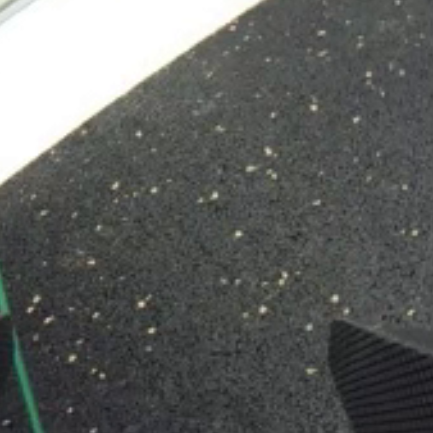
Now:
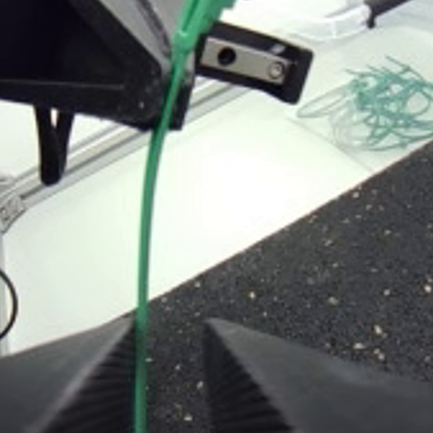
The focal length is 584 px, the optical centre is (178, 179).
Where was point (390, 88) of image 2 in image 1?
out of view
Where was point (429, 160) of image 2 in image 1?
out of view
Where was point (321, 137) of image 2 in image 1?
out of view
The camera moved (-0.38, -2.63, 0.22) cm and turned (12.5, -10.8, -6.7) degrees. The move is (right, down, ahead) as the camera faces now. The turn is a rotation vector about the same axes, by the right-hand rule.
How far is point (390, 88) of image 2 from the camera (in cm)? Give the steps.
Same point in image 1: out of view, so can't triangulate
Estimated depth ≈ 56.3 cm
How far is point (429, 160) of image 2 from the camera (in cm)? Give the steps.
Same point in image 1: out of view, so can't triangulate
Estimated depth ≈ 51.9 cm
